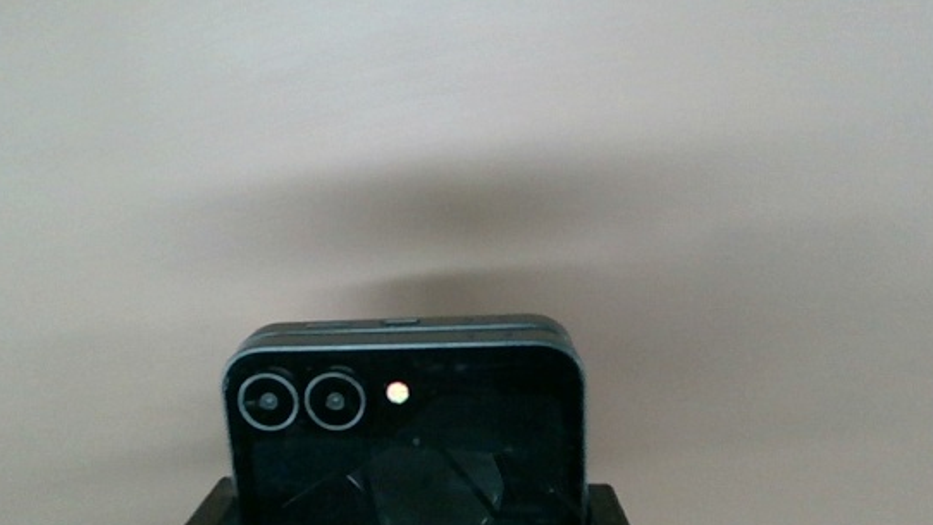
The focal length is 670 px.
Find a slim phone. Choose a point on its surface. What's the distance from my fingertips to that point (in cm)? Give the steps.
Where the fingertips would meet: at (416, 506), depth ≈ 16.4 cm
Slim phone: at (408, 451), depth ≈ 13.7 cm
Ahead = object depth − fingertip depth = 13.7 − 16.4 = -2.7 cm
Right of the fingertips ≈ 0.0 cm
Down from the fingertips ≈ -2.1 cm
Straight-line distance = √(ahead² + right² + down²) = √((-2.7)² + 0.0² + (-2.1)²) = 3.4 cm
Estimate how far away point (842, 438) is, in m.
0.262
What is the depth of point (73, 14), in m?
0.221
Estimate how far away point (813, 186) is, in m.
0.241
